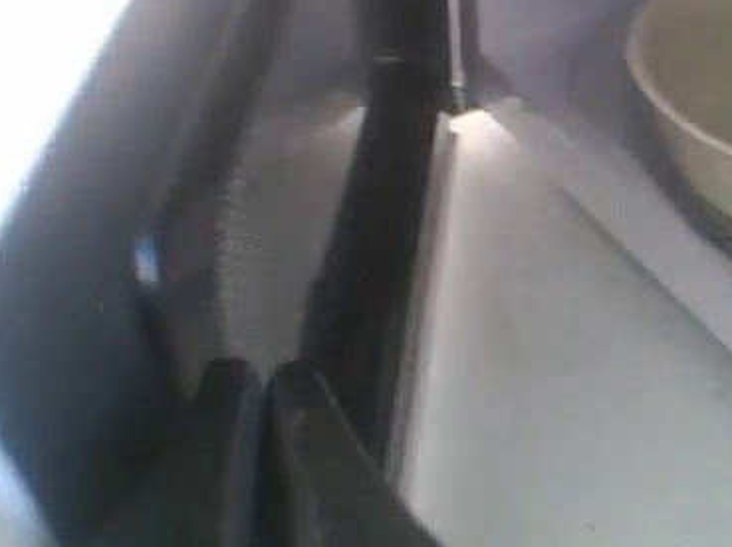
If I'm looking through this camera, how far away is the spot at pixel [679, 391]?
14.4 inches
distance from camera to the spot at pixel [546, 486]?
13.6 inches
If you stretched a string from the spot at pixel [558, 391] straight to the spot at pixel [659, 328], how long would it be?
1.9 inches
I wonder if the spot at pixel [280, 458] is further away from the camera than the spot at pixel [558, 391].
no
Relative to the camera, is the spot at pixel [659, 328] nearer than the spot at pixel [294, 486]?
no
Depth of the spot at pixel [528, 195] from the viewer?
17.3 inches
